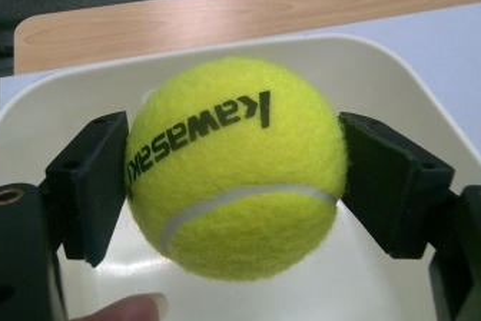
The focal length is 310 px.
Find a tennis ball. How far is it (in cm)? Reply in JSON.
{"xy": [234, 166], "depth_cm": 7.8}
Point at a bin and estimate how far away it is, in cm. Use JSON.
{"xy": [402, 80], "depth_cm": 15.7}
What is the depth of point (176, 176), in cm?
8.3
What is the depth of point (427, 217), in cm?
8.0
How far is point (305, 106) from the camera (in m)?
0.087
